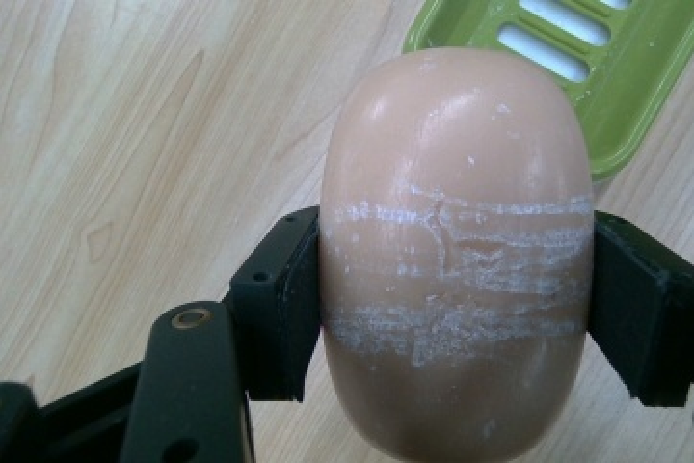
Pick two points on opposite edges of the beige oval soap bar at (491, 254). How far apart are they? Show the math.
True size ~ 5.2 cm
Opposite edges: (320, 254), (590, 254)
Size in the image = 590 - 320 = 270 px
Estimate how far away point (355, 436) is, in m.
0.19
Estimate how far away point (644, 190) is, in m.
0.18
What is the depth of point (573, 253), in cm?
7.7
